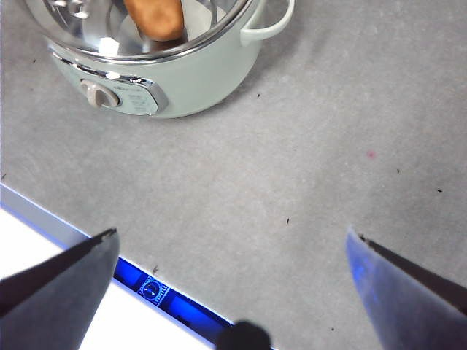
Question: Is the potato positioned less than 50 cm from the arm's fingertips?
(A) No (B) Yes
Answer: B

